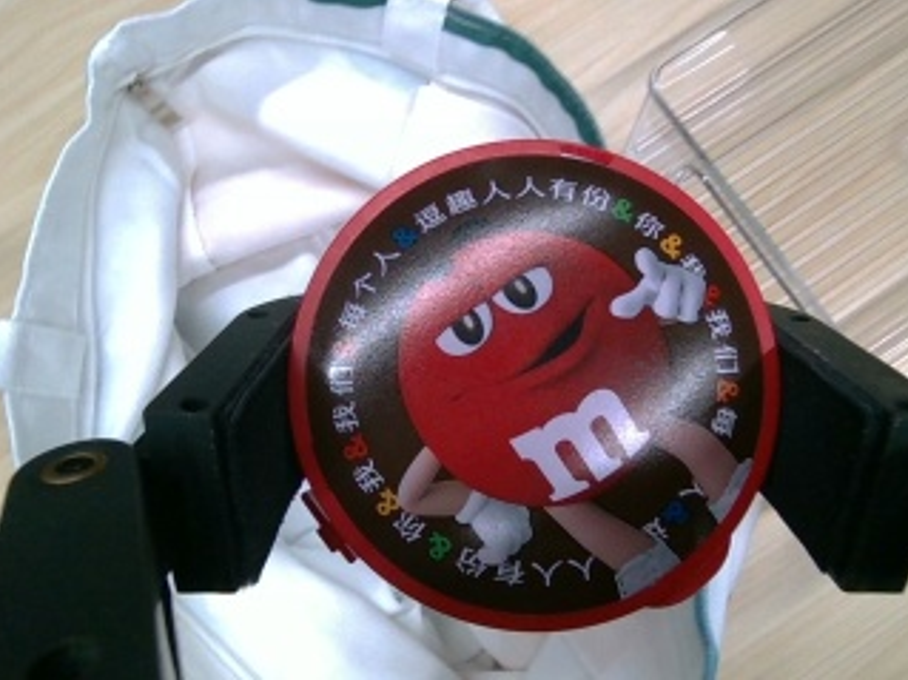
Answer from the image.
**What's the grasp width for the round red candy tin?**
2.6 inches

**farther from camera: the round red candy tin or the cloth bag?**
the cloth bag

